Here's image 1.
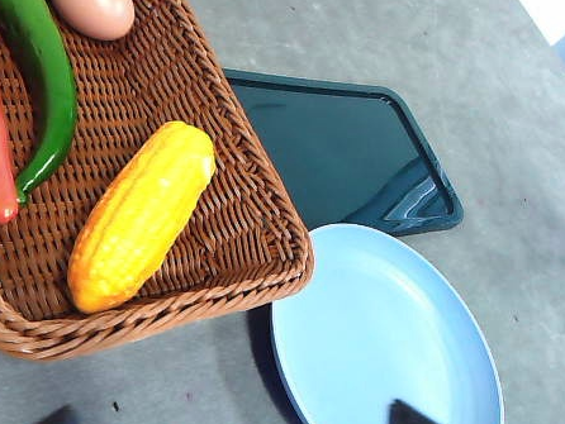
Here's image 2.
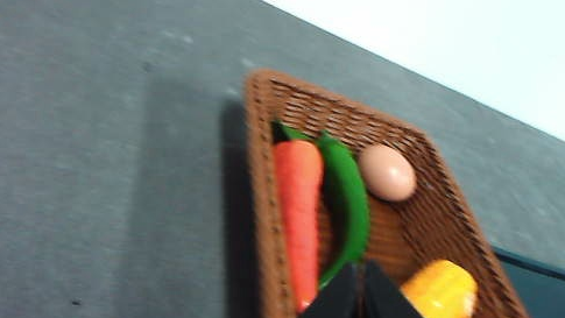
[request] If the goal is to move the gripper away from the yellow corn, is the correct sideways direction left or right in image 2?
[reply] Left
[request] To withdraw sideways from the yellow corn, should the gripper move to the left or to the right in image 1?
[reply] Right
